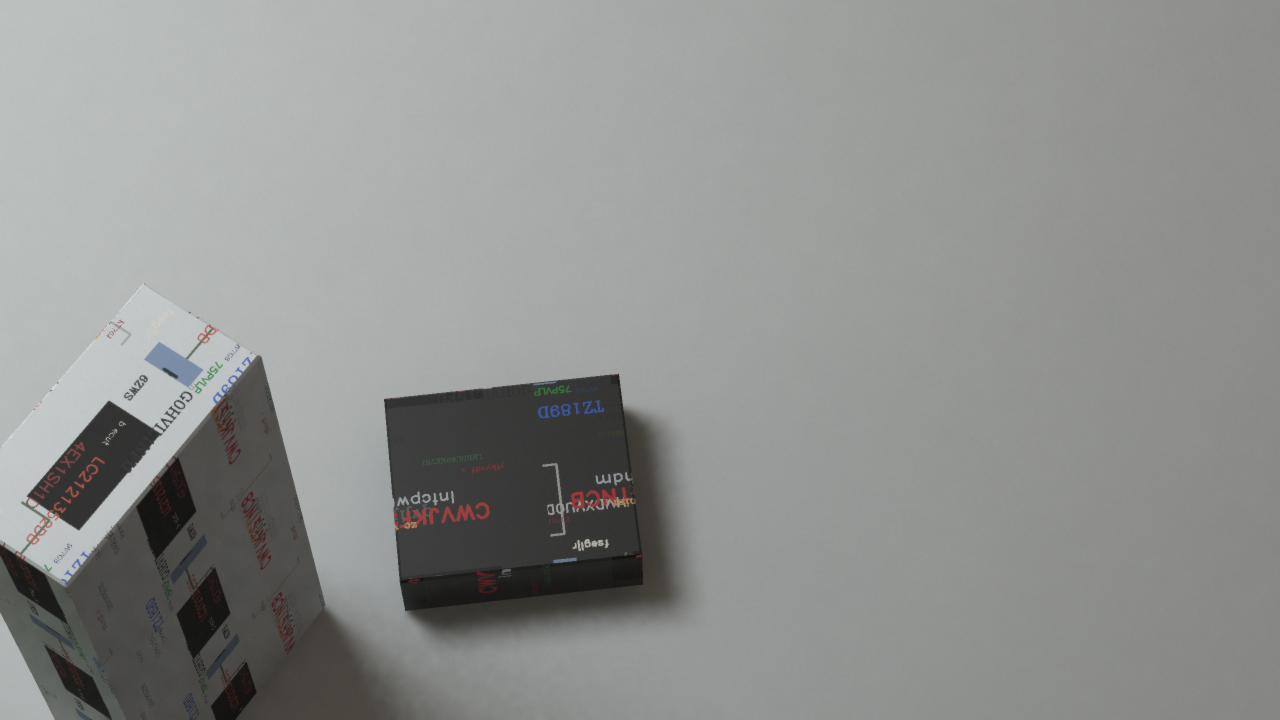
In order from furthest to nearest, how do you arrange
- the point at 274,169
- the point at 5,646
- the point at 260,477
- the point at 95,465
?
1. the point at 274,169
2. the point at 5,646
3. the point at 260,477
4. the point at 95,465

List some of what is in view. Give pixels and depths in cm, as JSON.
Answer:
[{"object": "box", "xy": [512, 492], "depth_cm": 93.1}]

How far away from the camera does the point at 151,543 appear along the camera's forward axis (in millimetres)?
788

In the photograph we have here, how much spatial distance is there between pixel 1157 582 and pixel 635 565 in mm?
169

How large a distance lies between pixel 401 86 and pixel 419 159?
3.1 cm

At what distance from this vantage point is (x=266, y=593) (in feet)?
2.903

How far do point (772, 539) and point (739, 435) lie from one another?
3.9 centimetres

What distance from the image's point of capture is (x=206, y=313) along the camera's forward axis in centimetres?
98.9

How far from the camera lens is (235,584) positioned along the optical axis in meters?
0.858

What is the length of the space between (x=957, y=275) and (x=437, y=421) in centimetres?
18.7

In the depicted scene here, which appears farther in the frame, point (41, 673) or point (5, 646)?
point (5, 646)

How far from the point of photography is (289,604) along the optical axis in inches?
35.73

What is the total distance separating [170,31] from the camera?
1.043m

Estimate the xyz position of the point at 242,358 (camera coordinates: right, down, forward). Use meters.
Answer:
(-0.107, 0.000, 0.786)

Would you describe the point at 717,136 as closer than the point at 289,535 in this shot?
No

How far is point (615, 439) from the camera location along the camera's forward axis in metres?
0.939

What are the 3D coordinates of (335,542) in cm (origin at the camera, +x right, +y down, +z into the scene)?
(-9.9, 5.9, 94.9)

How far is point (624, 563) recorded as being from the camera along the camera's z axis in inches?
36.36
